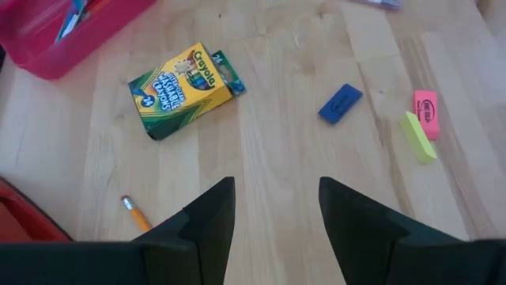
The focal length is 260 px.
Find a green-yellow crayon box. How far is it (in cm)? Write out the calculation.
Location: (186, 89)
Endpoints: (139, 114), (227, 62)
Span in pixels = sqrt((227 - 139)^2 + (114 - 62)^2) = 102 px
Physical span: about 11.4 cm
Depth = focal length * physical span / span in pixels = 260 * 11.4 / 102 = 29.1 cm
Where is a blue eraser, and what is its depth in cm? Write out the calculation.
Location: (340, 103)
Endpoints: (332, 96), (348, 111)
Span in pixels = sqrt((348 - 332)^2 + (111 - 96)^2) = 22 px
Physical span: about 2.2 cm
Depth = focal length * physical span / span in pixels = 260 * 2.2 / 22 = 26.0 cm
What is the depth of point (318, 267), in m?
0.22
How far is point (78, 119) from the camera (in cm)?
31.2
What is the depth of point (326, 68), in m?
0.28
